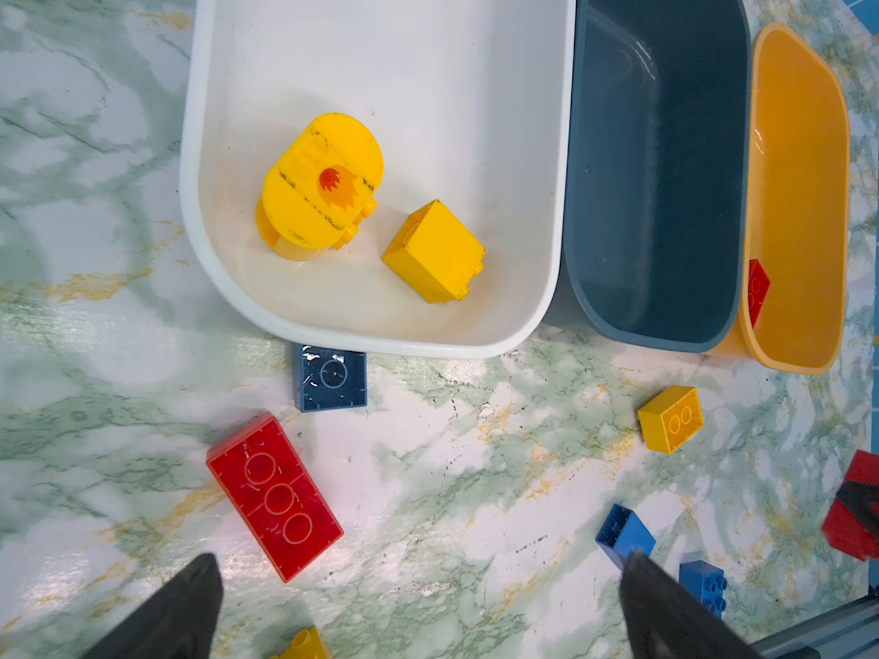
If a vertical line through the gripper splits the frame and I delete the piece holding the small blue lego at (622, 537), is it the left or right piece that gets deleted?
Right.
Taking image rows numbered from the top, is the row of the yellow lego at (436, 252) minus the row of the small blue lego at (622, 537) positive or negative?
Negative.
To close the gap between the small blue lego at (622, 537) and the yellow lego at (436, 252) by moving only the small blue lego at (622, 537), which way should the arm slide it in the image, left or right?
Left.
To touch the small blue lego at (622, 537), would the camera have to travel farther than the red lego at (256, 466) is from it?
Yes.
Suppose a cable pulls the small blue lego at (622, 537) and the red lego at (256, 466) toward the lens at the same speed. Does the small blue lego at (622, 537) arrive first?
No.
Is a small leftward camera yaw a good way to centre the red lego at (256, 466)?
Yes.
